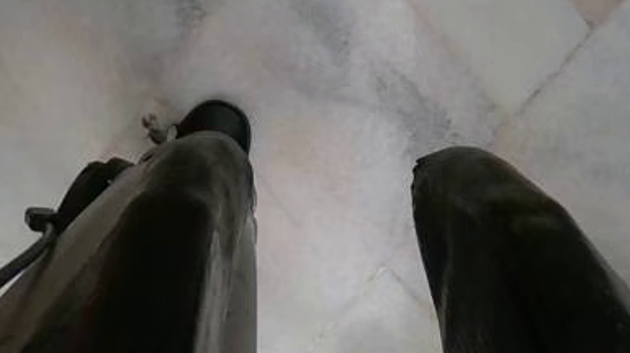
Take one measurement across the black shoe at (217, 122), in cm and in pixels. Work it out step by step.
Real size ≈ 6.1 cm
Edges: (186, 115), (249, 130)
Size in pixels = sqrt((249 - 186)^2 + (130 - 115)^2) = 65 px
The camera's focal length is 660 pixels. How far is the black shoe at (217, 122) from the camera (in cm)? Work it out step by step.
Depth = focal length * real size / size in pixels = 660 * 6.1 / 65 = 61.9 cm
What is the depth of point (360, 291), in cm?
67.4
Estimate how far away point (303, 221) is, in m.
0.662
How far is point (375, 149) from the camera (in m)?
0.655
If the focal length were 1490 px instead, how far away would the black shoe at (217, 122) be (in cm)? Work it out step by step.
Depth = focal length * real size / size in pixels = 1490 * 6.1 / 65 = 139.8 cm
